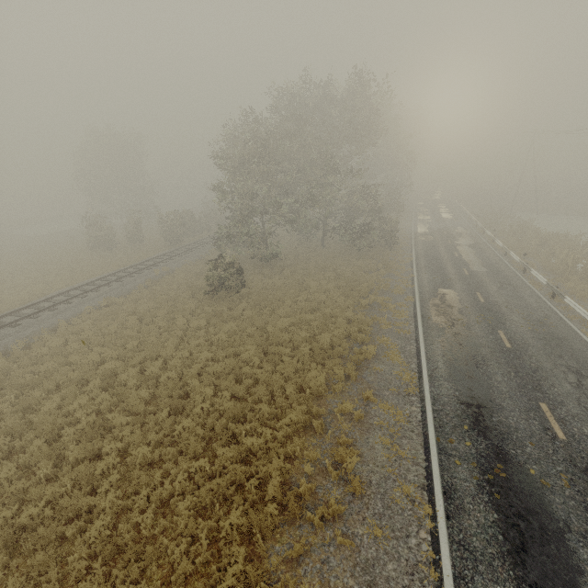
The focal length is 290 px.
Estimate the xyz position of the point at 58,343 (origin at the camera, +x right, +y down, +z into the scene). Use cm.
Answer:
(-1207, 252, 1505)

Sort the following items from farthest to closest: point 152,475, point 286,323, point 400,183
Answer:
point 400,183 > point 286,323 > point 152,475

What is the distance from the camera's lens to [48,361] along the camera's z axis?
45.8 feet

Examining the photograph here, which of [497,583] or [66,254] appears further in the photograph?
[66,254]

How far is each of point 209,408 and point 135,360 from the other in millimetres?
4676

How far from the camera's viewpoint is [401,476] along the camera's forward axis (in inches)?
323

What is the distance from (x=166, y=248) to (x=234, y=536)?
32225 millimetres

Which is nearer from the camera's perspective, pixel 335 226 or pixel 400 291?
pixel 400 291

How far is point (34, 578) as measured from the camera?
6562 mm

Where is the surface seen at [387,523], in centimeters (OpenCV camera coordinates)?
(226, 556, 713)

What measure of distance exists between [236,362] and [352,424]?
18.8ft

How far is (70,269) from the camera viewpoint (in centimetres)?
2691

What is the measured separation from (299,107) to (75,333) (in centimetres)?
2232

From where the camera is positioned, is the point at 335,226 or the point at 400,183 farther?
the point at 400,183

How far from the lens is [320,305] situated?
18625 millimetres

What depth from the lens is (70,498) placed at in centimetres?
809

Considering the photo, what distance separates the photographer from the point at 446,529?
22.4 ft

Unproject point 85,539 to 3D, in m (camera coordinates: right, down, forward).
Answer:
(-4.86, 5.74, 6.86)

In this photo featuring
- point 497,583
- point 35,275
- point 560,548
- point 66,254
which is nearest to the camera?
point 497,583

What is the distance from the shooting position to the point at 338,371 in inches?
471

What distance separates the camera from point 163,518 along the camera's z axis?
7.61m

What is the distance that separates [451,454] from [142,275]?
2406cm
